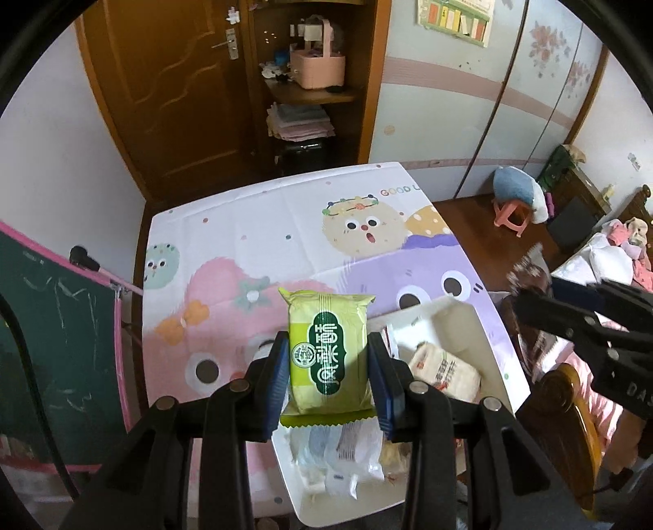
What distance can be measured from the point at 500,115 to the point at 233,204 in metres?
1.432

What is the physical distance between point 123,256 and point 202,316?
3.484 ft

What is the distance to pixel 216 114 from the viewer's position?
1.107 metres

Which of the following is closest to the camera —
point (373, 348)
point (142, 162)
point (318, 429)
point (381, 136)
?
point (373, 348)

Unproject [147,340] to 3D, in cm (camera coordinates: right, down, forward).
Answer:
(-32.4, 11.6, 36.6)

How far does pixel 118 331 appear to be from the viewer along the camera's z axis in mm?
491

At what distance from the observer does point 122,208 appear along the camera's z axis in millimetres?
1035

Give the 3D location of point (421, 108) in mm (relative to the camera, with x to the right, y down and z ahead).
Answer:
(404, -709, 827)

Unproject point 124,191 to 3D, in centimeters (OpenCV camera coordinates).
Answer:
(-117.0, -49.8, 105.6)

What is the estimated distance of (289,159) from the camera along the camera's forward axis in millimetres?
1143

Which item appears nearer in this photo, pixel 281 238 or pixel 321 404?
pixel 321 404

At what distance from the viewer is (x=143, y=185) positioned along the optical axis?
124.9 cm

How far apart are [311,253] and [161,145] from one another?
136.7 centimetres

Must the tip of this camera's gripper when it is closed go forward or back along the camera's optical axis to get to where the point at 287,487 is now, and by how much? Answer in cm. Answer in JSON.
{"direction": "forward", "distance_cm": 7.3}

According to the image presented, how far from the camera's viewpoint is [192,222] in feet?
1.626

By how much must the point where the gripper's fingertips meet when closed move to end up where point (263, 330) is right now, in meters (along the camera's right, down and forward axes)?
(-0.098, 0.051, 0.257)

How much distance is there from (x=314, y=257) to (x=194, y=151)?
1.338 meters

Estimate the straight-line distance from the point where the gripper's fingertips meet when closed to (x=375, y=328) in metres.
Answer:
0.227

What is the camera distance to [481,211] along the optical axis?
58.88 inches

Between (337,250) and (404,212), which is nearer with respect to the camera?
(337,250)

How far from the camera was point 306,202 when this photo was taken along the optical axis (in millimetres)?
524

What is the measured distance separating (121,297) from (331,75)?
105.7 cm

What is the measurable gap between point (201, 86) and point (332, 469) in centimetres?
156.2

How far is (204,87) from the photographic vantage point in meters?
0.935

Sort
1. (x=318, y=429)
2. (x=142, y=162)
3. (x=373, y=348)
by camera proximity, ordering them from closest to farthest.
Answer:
(x=373, y=348) → (x=318, y=429) → (x=142, y=162)

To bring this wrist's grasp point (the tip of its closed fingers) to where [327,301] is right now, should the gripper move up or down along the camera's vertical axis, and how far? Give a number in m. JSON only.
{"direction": "up", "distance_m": 0.024}

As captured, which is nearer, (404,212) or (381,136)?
(404,212)
